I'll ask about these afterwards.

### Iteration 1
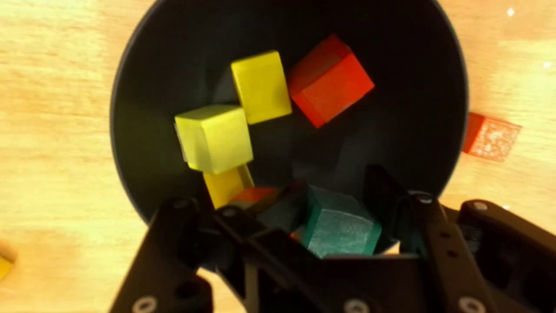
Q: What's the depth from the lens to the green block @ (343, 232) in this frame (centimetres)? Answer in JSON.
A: {"result_cm": 15.0}

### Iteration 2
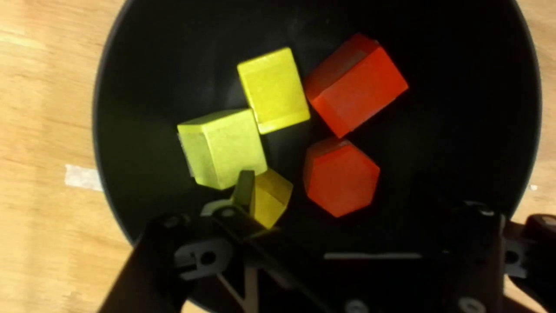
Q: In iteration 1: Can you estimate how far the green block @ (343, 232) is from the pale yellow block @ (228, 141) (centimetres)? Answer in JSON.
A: {"result_cm": 8.1}
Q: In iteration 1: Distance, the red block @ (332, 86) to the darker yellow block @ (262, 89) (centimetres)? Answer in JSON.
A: {"result_cm": 4.1}

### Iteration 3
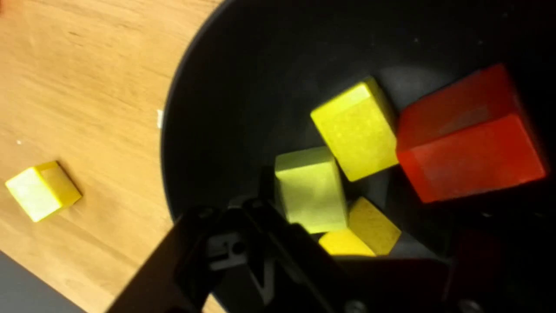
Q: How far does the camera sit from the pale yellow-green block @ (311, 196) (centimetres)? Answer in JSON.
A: {"result_cm": 15.3}
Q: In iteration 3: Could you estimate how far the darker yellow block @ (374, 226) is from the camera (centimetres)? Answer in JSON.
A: {"result_cm": 16.4}
